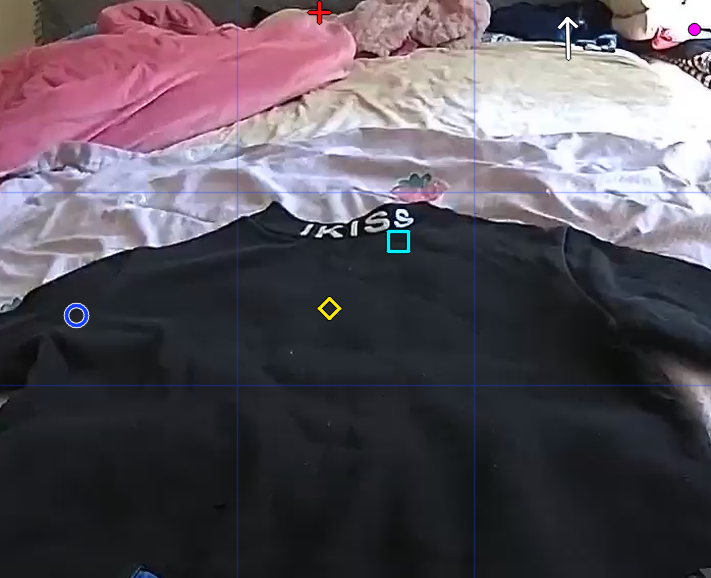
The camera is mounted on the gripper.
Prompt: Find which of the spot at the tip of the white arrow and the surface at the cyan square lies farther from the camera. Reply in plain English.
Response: Looking at the spot at the tip of the white arrow and the surface at the cyan square, the one further back is the spot at the tip of the white arrow.

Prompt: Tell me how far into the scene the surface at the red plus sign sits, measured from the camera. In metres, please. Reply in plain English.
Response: The estimated depth of the surface at the red plus sign from the camera is 1.97 m.

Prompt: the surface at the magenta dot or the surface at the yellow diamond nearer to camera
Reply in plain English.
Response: Of the two, the surface at the magenta dot and the surface at the yellow diamond, the one nearest the camera is the surface at the yellow diamond.

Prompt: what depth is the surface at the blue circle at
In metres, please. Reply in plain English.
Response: The camera sees the surface at the blue circle at a depth of 0.44 m.

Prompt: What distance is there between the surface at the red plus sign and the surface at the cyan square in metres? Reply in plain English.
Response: As the crow flies, the surface at the red plus sign to the surface at the cyan square is 1.74 m.

